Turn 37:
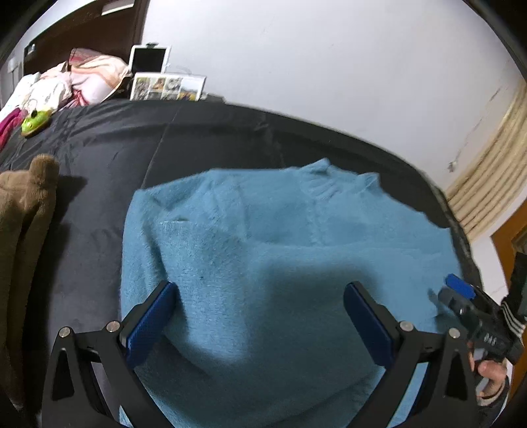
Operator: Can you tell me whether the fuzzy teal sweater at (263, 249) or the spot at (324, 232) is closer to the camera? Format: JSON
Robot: {"result": "fuzzy teal sweater at (263, 249)"}
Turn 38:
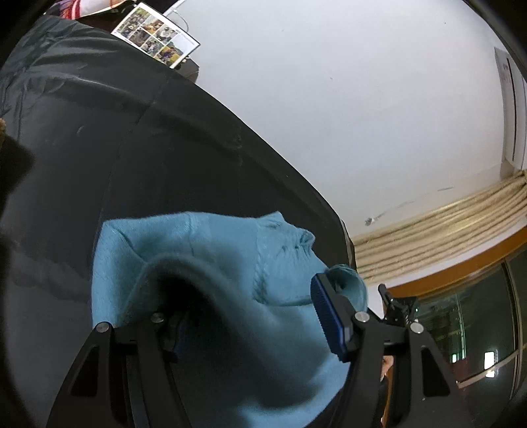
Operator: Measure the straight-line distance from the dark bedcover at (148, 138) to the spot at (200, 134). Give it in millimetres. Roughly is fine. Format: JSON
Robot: {"result_mm": 81}
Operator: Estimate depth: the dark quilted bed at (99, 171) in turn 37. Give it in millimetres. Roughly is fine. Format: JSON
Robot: {"result_mm": 171}
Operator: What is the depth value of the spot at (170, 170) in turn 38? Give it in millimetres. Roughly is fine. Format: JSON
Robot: {"result_mm": 182}
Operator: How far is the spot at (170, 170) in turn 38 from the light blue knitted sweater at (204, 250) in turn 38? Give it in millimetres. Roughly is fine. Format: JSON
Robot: {"result_mm": 88}
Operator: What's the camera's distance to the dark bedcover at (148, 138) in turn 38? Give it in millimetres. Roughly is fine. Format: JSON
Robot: {"result_mm": 167}
